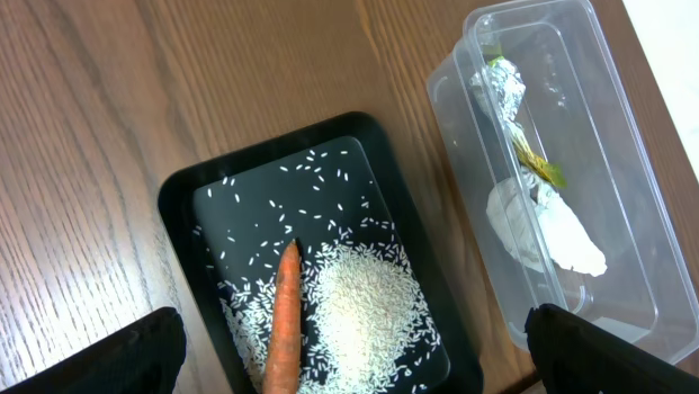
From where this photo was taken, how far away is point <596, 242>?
35.7 cm
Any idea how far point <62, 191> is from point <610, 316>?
50.2 cm
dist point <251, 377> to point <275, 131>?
20.8 cm
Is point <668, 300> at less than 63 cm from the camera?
yes
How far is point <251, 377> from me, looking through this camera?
29.7 cm
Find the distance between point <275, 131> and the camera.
32.4 cm
